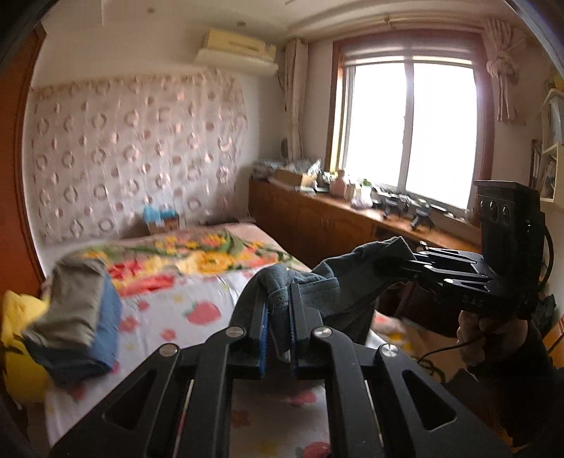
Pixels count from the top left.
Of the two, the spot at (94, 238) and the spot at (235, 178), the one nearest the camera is the spot at (94, 238).
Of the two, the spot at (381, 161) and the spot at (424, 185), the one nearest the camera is the spot at (424, 185).
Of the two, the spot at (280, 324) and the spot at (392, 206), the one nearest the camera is the spot at (280, 324).
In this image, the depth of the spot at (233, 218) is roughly 2.33 m.
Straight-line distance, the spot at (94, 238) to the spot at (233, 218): 1.52 m.
